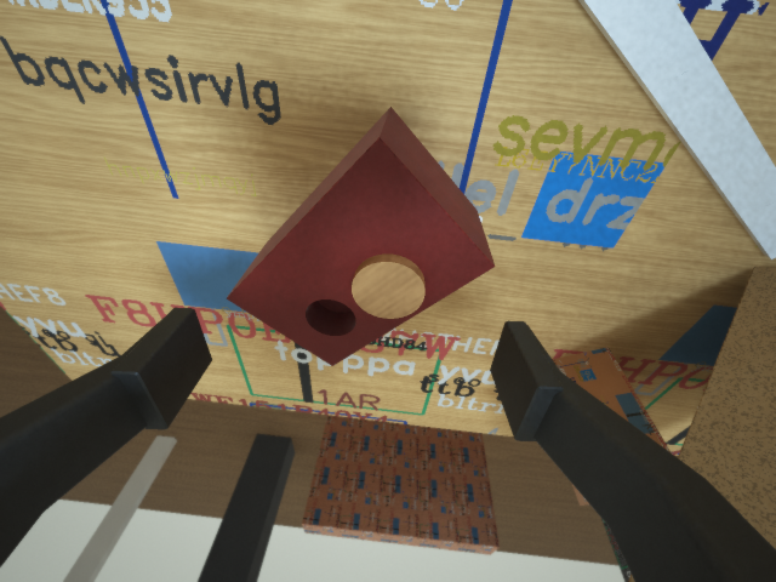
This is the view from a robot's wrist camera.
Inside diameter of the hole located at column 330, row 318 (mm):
27 mm
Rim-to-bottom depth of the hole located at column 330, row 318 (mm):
19 mm
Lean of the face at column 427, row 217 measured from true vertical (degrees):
90 degrees
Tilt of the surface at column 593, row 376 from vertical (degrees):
0 degrees
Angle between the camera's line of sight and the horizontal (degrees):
50 degrees
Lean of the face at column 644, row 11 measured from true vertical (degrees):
90 degrees
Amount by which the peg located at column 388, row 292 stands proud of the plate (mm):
6 mm
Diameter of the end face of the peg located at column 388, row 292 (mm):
34 mm
